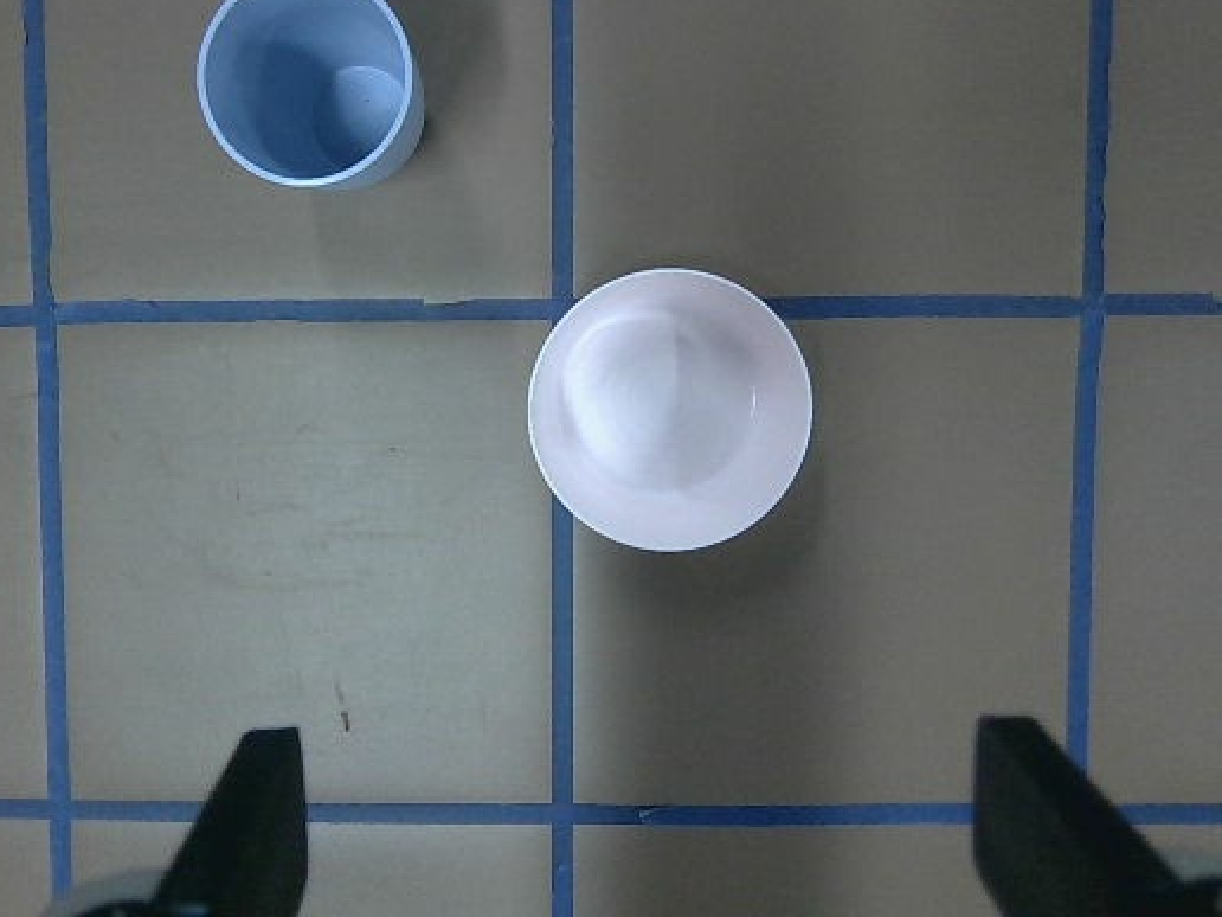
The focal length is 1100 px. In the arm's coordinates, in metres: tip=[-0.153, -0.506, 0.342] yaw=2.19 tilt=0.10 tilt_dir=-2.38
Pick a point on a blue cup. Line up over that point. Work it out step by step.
Blue cup: at (311, 93)
Where the gripper would land: (591, 464)
Offset right in the picture ≈ -0.122 m
Offset up in the picture ≈ 0.172 m
Picture right, in the arm's axes = (cos(yaw), sin(yaw)) = (cos(2.19), sin(2.19)) = (-0.580, 0.814)
Picture up, in the arm's axes = (-sin(yaw), cos(yaw)) = (-0.814, -0.580)
Move = offset right × picture right + offset up × picture up = -0.122 × (-0.580, 0.814) + 0.172 × (-0.814, -0.580) = (-0.069, -0.199) m
Target = tip + move = (-0.153, -0.506) + (-0.069, -0.199) = (-0.222, -0.705) m
Length of the move = √((-0.069)² + (-0.199)²) = 0.211 m
Already lined up (within 0.02 m)? 0.211 ≥ 0.02, so no
